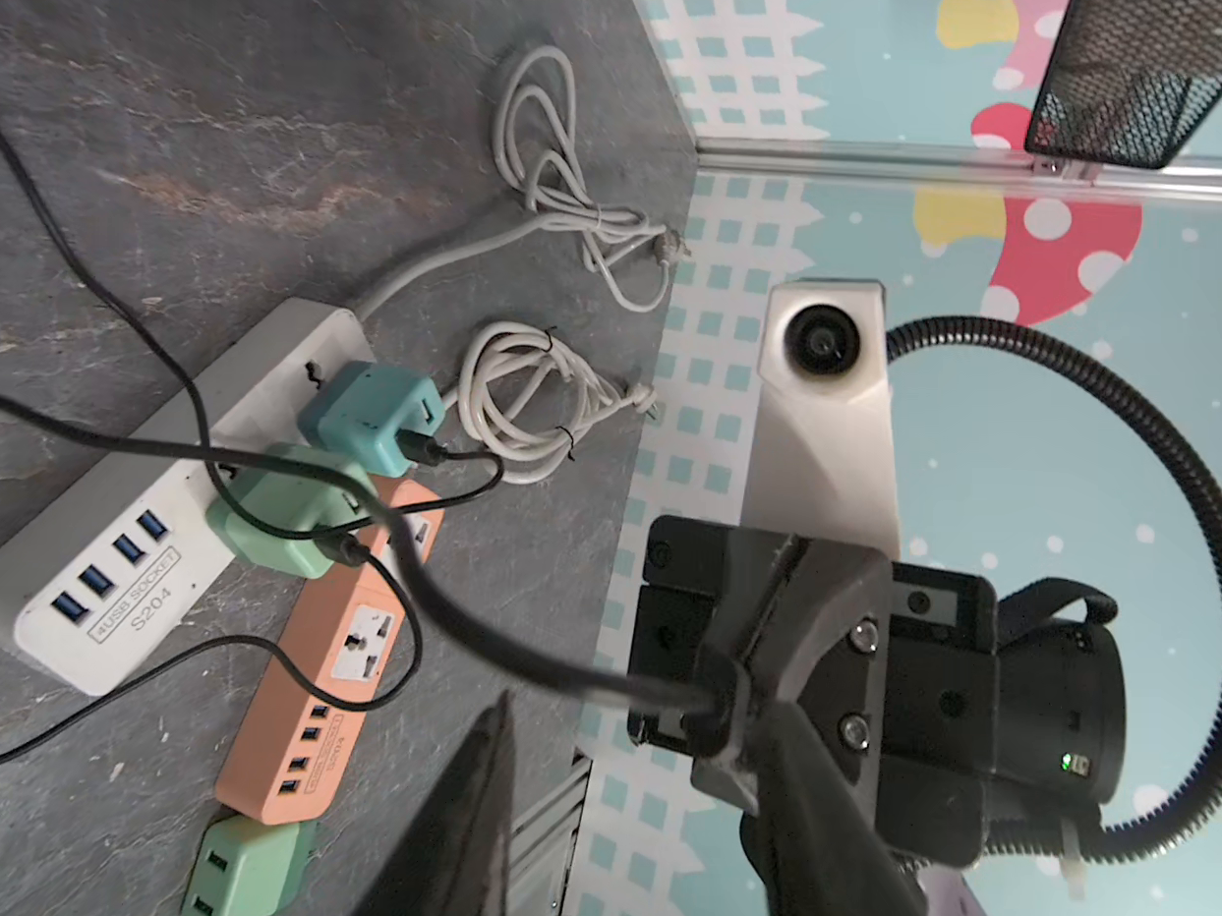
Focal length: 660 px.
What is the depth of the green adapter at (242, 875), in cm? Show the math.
Actual size ≈ 4.9 cm
Edges: (197, 862), (297, 892)
Size in pixels = √((297 − 197)² + (892 − 862)²) = 104 px
Depth = focal length × actual size / size in pixels = 660 × 4.9 / 104 = 31.1 cm
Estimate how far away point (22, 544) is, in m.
0.216
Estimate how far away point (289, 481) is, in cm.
25.2
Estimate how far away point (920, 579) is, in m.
0.198
